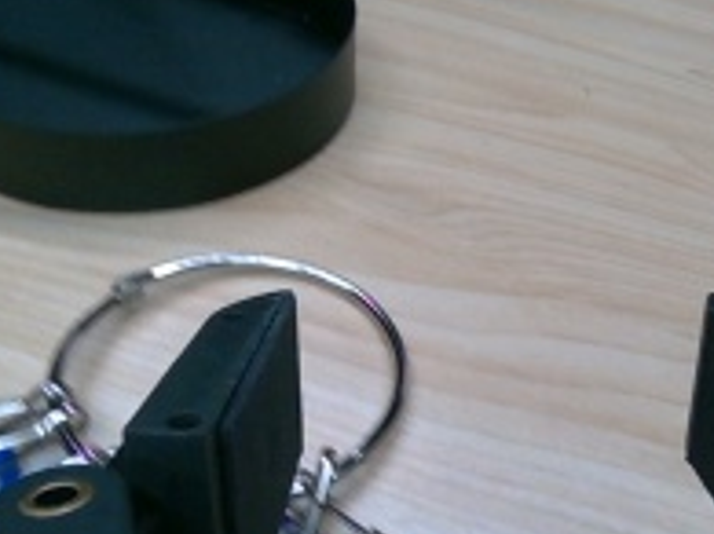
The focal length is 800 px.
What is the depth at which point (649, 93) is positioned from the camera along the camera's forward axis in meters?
0.317

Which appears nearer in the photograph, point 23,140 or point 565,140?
point 23,140

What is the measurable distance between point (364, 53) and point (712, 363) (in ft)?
0.863

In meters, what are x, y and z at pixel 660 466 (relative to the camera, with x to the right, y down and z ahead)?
(0.075, 0.049, 0.188)

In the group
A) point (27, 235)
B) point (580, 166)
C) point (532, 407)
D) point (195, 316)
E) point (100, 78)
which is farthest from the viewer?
point (100, 78)

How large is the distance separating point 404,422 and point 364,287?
49 millimetres

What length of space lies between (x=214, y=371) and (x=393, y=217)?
6.97 inches

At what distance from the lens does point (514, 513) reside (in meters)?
0.178

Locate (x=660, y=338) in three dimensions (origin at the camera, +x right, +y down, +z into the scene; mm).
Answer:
(87, 20, 219)

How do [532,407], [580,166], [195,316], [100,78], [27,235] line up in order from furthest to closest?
[100,78] → [580,166] → [27,235] → [195,316] → [532,407]

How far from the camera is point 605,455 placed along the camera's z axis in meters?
0.190

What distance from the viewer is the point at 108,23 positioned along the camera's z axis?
0.341 meters

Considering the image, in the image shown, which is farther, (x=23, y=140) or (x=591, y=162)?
(x=591, y=162)

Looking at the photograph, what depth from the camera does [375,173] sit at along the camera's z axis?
0.274 meters

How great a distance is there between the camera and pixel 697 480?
0.604 ft

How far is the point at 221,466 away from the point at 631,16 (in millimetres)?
353

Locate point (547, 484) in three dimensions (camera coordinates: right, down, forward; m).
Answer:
(0.046, 0.052, 0.184)

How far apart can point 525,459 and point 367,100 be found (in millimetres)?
165

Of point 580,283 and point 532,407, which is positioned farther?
point 580,283

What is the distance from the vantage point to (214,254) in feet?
0.795

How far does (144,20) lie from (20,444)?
21.6cm

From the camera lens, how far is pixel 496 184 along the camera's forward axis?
27.0 cm

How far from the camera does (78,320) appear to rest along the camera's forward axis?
0.690 feet
